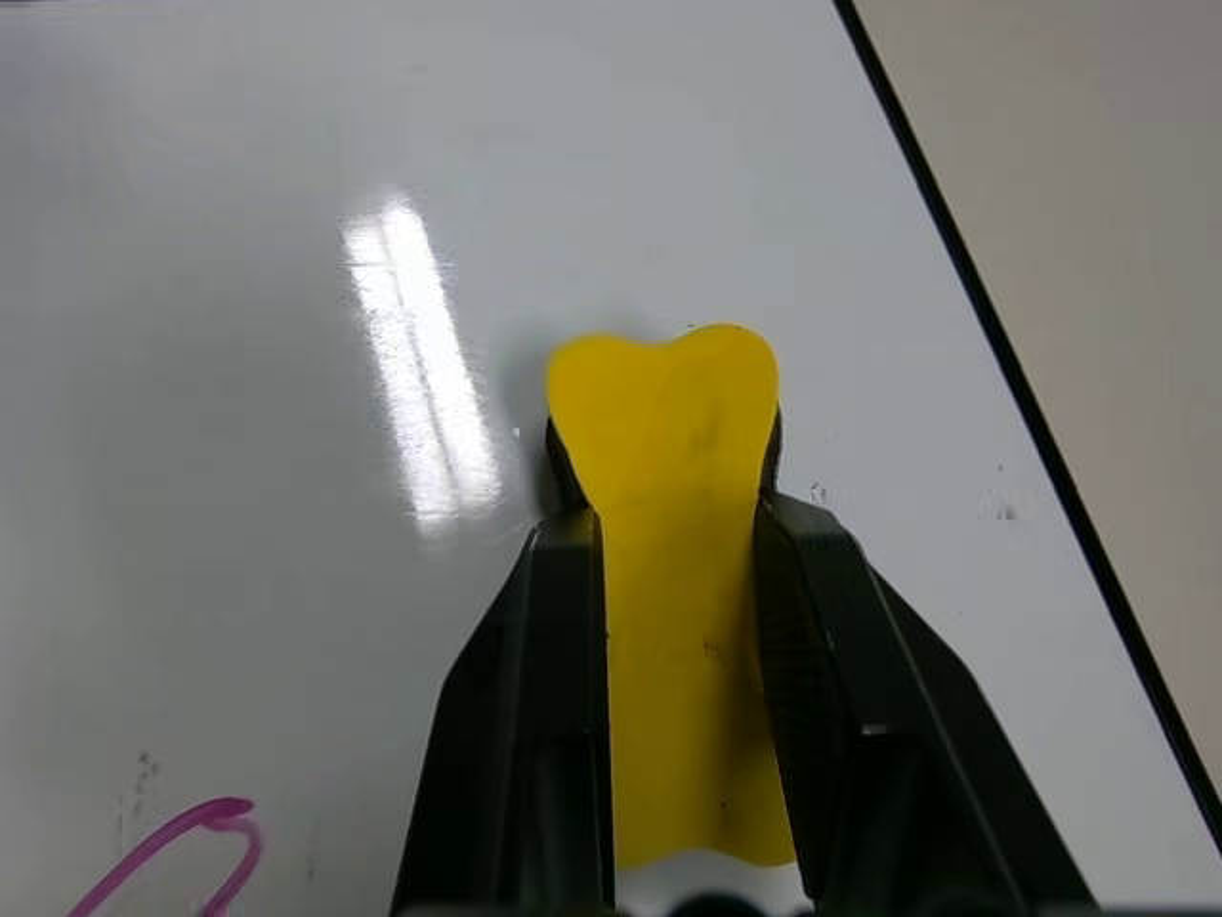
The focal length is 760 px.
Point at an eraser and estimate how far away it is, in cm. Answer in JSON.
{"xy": [673, 554], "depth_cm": 9.5}
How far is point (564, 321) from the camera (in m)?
0.12
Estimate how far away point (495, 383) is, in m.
0.12
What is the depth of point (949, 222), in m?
0.13
